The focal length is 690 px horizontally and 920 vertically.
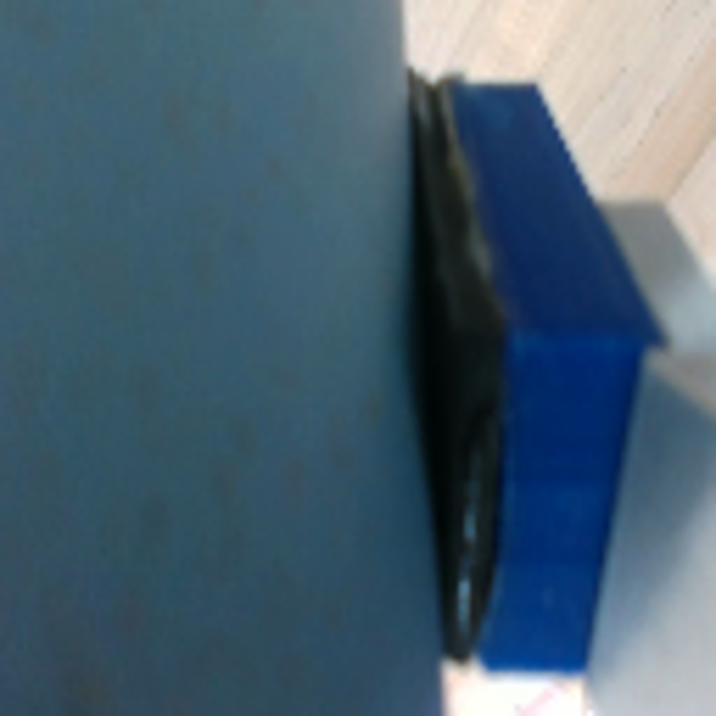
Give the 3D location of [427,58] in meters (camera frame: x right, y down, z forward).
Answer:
(0.037, -0.119, 0.370)

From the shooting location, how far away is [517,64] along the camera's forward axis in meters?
0.37

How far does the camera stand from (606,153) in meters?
0.39

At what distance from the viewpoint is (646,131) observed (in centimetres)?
38.6

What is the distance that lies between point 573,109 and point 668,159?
0.06 meters

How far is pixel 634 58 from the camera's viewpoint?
367mm

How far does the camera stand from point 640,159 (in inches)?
15.48

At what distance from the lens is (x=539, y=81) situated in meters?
0.38

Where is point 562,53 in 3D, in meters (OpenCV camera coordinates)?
(0.107, -0.120, 0.367)

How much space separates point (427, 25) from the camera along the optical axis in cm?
36.2

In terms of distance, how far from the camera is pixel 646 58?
0.37m

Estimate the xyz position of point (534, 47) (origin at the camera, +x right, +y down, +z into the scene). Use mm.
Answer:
(92, -121, 365)

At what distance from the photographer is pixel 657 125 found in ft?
1.26
